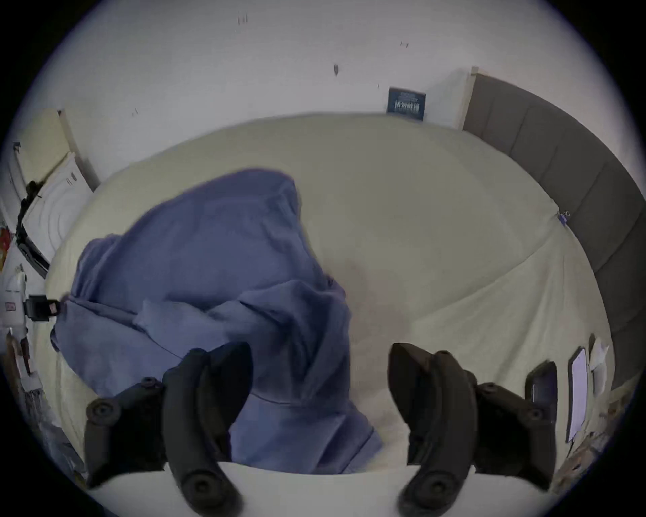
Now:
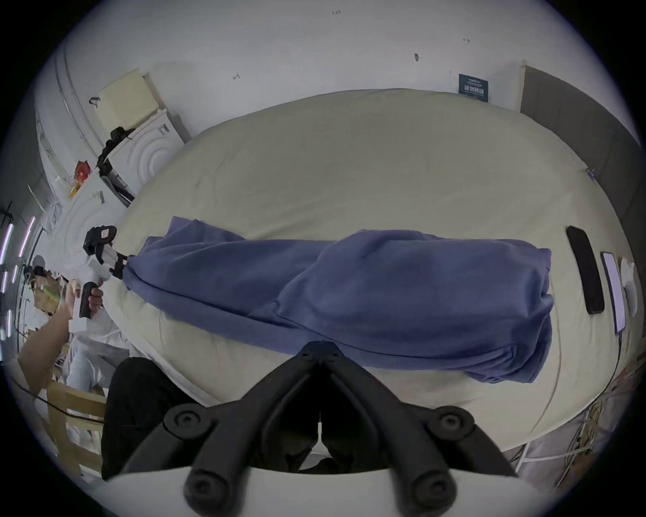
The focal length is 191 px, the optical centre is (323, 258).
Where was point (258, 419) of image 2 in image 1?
on the gripper
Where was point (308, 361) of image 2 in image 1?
on the gripper
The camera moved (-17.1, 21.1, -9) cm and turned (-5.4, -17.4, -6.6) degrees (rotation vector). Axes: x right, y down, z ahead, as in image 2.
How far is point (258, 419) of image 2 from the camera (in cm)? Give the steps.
Match in image 1: it moves with the camera, so can't triangulate
Depth ≈ 4.4 cm
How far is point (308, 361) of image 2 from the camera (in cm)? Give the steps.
Match in image 1: it moves with the camera, so can't triangulate
Depth ≈ 8.3 cm
